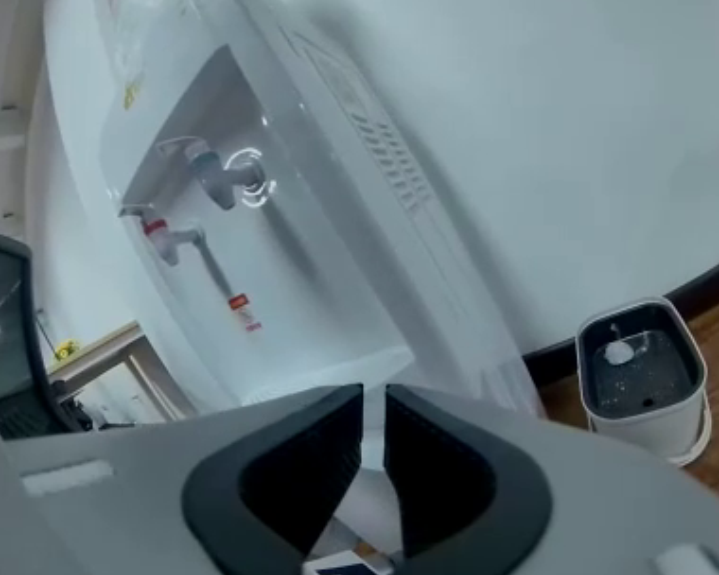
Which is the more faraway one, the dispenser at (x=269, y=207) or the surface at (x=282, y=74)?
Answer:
The dispenser at (x=269, y=207).
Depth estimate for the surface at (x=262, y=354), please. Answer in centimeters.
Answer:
33 centimeters.
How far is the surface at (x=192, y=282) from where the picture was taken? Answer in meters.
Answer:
0.32 meters.
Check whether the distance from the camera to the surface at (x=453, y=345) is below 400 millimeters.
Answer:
Yes.
